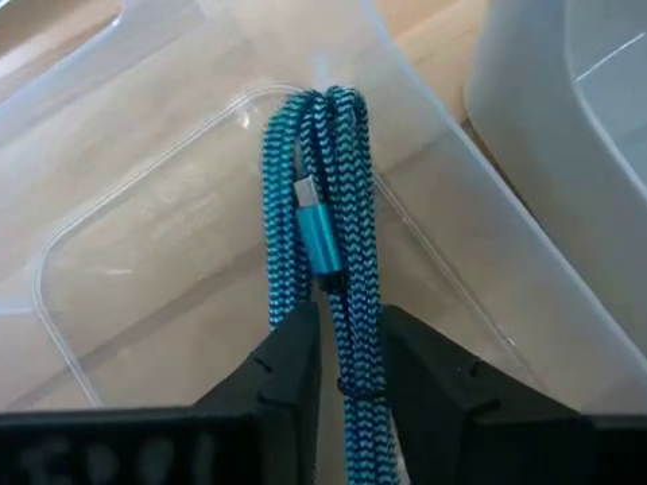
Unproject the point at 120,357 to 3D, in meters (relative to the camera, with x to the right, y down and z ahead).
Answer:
(-0.065, 0.037, 0.138)

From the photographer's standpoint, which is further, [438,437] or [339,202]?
[339,202]

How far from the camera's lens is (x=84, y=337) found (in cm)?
13.9

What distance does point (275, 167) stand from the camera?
116mm

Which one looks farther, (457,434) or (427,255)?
(427,255)

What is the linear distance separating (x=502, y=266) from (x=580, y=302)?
0.087ft

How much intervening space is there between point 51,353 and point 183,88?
0.324 ft

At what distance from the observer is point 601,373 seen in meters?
0.14

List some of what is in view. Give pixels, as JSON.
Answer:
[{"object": "bundled teal braided cable", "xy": [328, 198]}, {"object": "clear bin", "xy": [138, 256]}]

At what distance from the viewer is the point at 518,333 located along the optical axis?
0.14 m

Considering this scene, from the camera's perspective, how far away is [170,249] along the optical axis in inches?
5.63

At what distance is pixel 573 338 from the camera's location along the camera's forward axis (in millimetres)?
139

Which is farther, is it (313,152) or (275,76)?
(275,76)

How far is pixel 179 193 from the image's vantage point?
14.6 centimetres

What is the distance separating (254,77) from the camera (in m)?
0.15

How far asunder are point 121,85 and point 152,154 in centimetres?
2.8

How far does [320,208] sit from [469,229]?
0.06m

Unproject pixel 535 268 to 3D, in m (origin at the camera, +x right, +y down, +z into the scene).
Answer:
(0.069, 0.009, 0.142)
